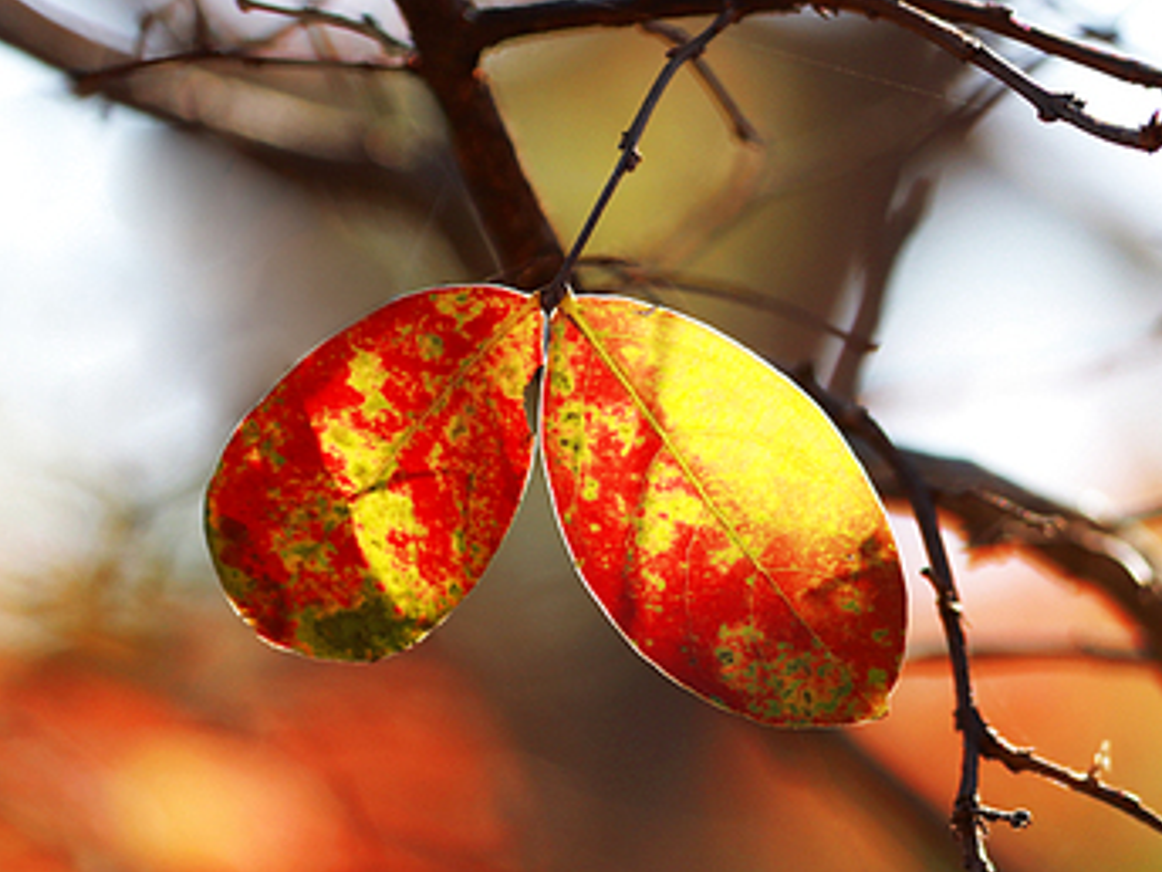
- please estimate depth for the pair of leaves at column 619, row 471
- About 10.2 centimetres.
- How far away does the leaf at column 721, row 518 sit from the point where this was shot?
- 10.0 centimetres, roughly.
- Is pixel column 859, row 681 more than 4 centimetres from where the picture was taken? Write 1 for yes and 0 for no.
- 1
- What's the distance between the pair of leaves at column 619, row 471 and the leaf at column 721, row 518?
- My estimate is 1.0 centimetres.
